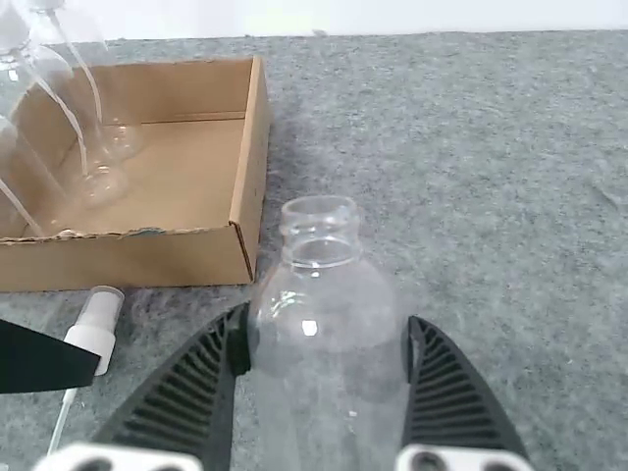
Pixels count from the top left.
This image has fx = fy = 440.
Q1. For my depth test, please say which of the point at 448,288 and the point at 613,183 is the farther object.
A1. point at 613,183

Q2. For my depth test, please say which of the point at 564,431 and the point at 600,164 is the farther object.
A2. point at 600,164

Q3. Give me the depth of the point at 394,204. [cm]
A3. 27.0

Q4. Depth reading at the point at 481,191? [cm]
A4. 27.1

